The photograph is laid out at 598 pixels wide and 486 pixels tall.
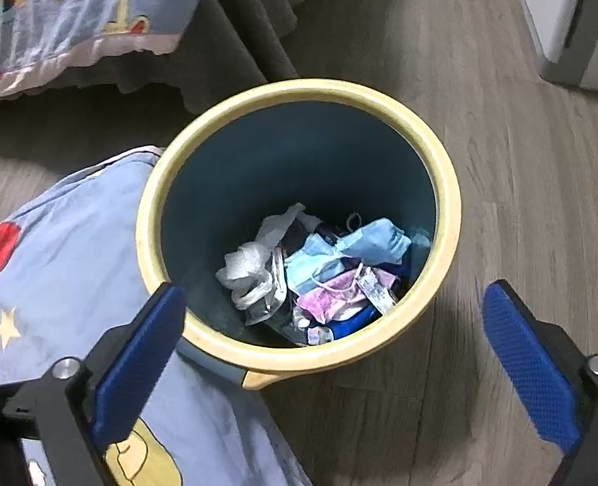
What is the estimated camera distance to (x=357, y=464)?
433 mm

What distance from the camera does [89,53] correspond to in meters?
0.38

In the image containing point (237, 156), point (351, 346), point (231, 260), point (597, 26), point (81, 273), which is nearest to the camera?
point (351, 346)

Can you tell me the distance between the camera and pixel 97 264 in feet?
1.09

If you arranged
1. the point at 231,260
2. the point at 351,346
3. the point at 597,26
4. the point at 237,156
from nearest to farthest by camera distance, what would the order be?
the point at 351,346, the point at 237,156, the point at 231,260, the point at 597,26

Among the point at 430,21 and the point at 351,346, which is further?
the point at 430,21

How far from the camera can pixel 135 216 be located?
342mm

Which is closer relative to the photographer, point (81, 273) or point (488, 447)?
point (81, 273)

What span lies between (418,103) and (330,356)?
56.2 cm

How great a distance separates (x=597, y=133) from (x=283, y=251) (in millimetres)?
630

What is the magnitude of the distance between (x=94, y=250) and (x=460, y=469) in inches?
19.25

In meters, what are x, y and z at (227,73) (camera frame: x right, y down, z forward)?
(-0.103, -0.232, 0.495)

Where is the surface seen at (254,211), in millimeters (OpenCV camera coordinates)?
(-53, -37, 460)

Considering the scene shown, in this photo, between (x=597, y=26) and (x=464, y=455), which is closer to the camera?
(x=464, y=455)

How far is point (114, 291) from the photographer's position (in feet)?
1.04

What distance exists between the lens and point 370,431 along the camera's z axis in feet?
1.47

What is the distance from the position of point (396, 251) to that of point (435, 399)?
0.718 feet

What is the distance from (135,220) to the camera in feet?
1.11

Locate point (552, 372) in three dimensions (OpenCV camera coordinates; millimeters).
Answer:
(53, 30, 67)

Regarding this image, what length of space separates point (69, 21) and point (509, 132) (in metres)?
0.73

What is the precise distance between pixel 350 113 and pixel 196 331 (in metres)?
0.23

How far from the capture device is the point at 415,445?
42.9 cm

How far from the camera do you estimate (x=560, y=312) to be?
45.4cm
